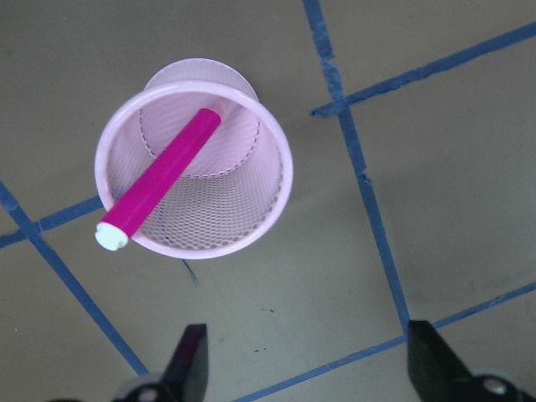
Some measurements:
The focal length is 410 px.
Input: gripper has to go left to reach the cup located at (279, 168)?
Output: Yes
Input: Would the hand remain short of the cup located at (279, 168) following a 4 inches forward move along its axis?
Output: No
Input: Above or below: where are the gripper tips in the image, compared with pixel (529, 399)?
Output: Above
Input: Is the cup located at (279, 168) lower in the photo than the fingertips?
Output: No
